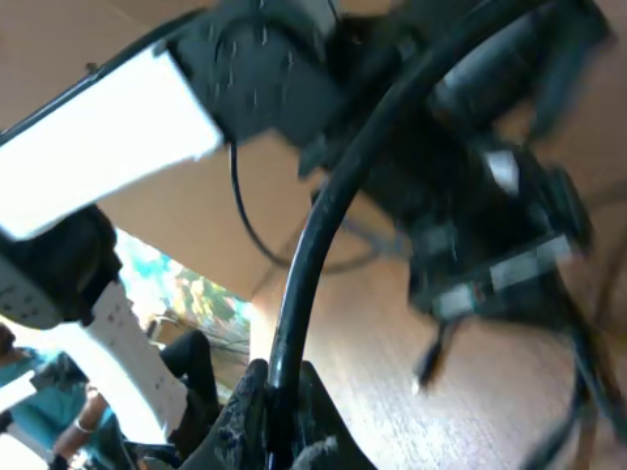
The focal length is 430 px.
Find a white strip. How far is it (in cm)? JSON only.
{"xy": [133, 125], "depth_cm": 20.3}
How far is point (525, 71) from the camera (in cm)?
16.8
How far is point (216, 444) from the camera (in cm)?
6.0
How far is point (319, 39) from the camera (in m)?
0.163
